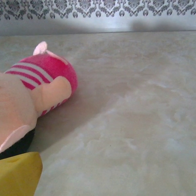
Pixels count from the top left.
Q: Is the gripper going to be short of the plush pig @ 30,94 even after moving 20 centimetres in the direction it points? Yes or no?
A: No
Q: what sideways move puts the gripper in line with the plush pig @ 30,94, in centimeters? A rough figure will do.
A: 9 centimetres left
